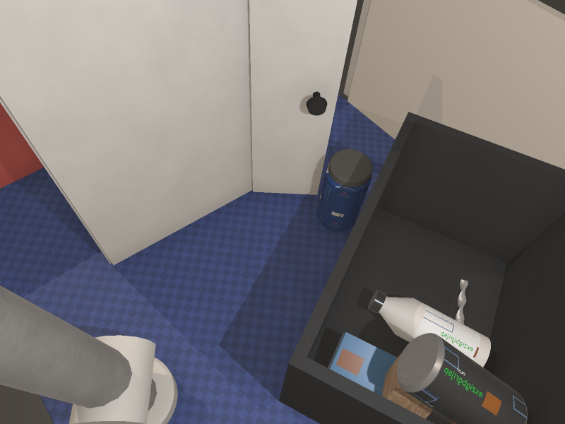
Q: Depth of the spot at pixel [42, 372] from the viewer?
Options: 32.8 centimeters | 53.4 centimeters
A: 32.8 centimeters
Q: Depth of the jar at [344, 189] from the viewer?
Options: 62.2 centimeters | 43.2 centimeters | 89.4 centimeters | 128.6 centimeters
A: 62.2 centimeters
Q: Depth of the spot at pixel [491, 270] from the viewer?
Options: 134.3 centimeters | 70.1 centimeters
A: 70.1 centimeters
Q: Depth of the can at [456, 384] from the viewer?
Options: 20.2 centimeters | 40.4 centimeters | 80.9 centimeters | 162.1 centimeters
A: 40.4 centimeters
